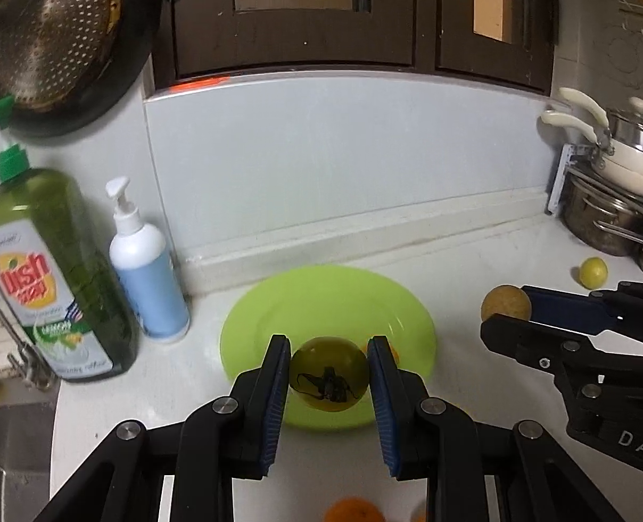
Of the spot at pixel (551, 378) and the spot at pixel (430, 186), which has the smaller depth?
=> The spot at pixel (551, 378)
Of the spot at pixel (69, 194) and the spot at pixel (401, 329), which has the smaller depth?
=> The spot at pixel (69, 194)
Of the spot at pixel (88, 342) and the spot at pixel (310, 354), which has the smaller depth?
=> The spot at pixel (310, 354)
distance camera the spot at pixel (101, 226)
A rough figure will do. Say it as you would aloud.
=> Thirteen inches
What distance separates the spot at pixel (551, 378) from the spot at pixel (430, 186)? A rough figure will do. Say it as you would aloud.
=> Thirteen inches
